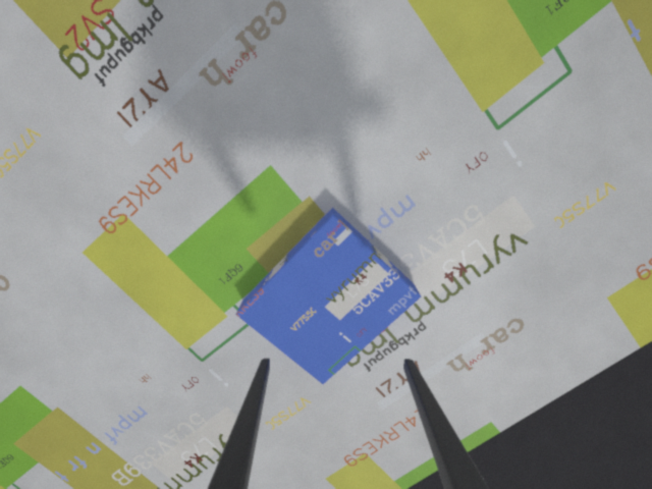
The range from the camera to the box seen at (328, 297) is two hundred fourteen millimetres.
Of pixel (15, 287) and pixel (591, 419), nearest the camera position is pixel (15, 287).
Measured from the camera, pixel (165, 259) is two hundred twenty-nine millimetres away.
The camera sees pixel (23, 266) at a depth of two hundred thirty-one millimetres.
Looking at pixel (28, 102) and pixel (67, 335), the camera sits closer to pixel (28, 102).
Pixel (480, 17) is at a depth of one hundred ninety millimetres.
